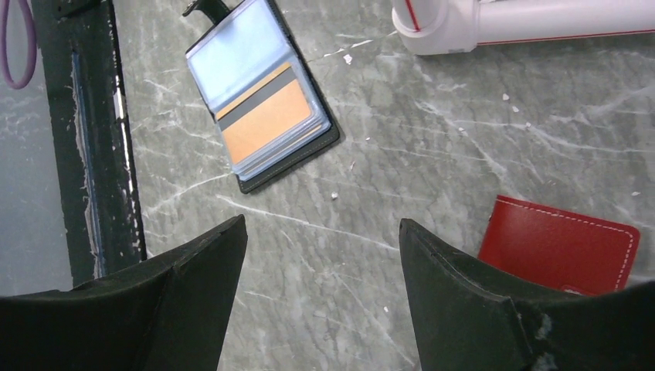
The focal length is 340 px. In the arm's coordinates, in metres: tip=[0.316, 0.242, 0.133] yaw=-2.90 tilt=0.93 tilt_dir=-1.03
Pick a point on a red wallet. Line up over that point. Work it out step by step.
Red wallet: pixel (562, 249)
Where the gripper would land: (384, 209)
Error right in the picture: about 0.114 m
Error up in the picture: about -0.020 m
Picture right, in the arm's axes = (cos(yaw), sin(yaw)) = (cos(-2.90), sin(-2.90)) = (-0.971, -0.239)
Picture up, in the arm's axes = (-sin(yaw), cos(yaw)) = (0.239, -0.971)
Move = error right * picture right + error up * picture up = 0.114 * (-0.971, -0.239) + (-0.020) * (0.239, -0.971) = (-0.115, -0.008) m
New position = tip + move = (0.316, 0.242) + (-0.115, -0.008) = (0.201, 0.234) m
Length of the move = sqrt((-0.115)^2 + (-0.008)^2) = 0.115 m
Already lined up (within 0.02 m)? 0.115 >= 0.02, so no
